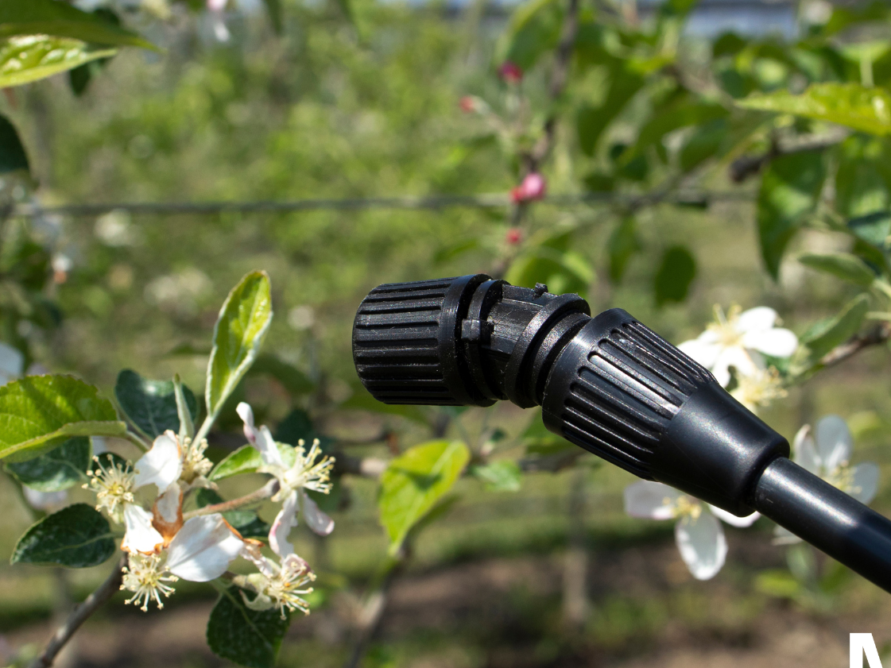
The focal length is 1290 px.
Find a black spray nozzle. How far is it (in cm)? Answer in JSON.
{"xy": [566, 378], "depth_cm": 26.6}
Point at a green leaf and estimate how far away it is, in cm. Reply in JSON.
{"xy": [12, 430], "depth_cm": 30.0}
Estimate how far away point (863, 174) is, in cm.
48.2
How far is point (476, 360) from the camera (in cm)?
28.0
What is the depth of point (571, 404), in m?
0.266
